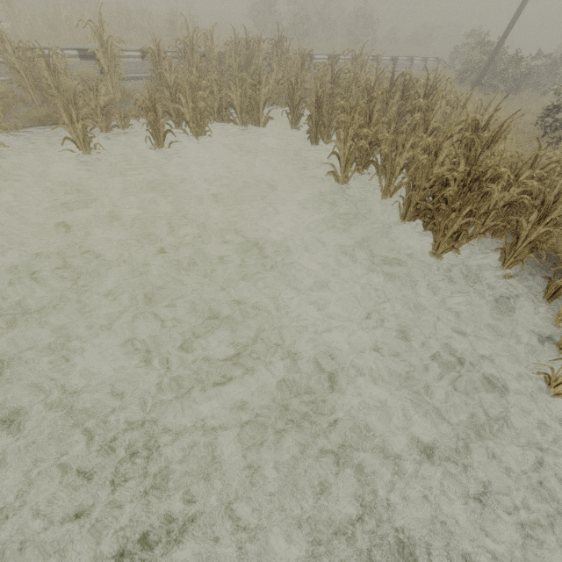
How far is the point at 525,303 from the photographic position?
14.3 ft

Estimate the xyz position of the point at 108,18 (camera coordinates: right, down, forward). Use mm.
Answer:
(-11610, -17695, 18906)

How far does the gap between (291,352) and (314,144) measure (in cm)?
676

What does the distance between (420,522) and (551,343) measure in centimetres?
308

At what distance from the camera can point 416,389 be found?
3.39 metres

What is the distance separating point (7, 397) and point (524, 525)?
17.5 ft

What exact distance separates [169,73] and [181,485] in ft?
33.3

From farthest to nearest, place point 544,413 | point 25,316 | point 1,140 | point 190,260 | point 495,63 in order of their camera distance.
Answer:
point 495,63, point 1,140, point 190,260, point 25,316, point 544,413

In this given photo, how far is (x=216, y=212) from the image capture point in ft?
20.1

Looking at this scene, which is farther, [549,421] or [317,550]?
[549,421]

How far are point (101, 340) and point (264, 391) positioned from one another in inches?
89.2

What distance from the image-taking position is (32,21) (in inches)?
595

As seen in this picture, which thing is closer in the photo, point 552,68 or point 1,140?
point 1,140

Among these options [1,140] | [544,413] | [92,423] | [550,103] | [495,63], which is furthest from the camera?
[495,63]

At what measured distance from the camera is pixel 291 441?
300 cm

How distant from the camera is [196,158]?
806 cm

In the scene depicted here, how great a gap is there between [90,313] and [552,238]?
838cm

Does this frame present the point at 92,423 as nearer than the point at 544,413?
Yes

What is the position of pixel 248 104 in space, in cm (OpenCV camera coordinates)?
(-96, -525, 838)

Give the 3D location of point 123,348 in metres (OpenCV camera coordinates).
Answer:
(-2.05, 0.88, 3.66)

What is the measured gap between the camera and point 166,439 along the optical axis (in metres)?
2.96

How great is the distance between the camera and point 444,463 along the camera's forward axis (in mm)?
2867

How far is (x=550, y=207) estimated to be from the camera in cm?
407
